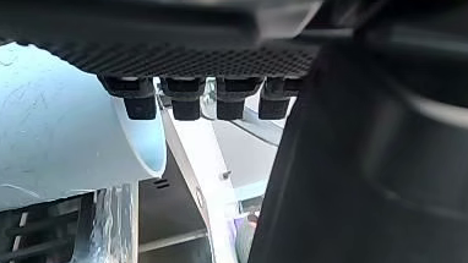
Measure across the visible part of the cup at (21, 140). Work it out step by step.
True size ≈ 6.9 cm
Edges: (1, 47), (35, 204)
Apparent size = √((35 - 1)² + (204 - 47)²) = 161 px
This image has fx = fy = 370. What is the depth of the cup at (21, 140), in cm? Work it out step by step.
Distance = focal length · true size / apparent size = 370 · 6.9 / 161 = 15.9 cm
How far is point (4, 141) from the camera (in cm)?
14.8
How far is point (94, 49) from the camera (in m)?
0.061
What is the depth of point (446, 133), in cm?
4.5
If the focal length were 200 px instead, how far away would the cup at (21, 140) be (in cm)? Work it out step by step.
Distance = focal length · true size / apparent size = 200 · 6.9 / 161 = 8.6 cm
